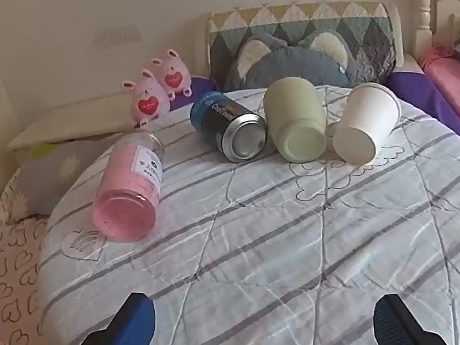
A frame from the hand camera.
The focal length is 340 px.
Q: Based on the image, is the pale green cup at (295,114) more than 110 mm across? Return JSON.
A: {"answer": false}
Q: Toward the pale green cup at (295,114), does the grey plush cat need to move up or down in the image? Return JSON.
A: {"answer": "down"}
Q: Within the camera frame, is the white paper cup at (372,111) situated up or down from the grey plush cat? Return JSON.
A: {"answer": "down"}
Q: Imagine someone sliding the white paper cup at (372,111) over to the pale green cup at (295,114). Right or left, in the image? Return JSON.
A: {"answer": "left"}
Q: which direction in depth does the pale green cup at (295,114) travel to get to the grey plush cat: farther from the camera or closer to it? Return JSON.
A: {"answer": "farther"}
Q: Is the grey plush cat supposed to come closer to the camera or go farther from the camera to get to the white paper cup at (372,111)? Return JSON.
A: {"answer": "closer"}
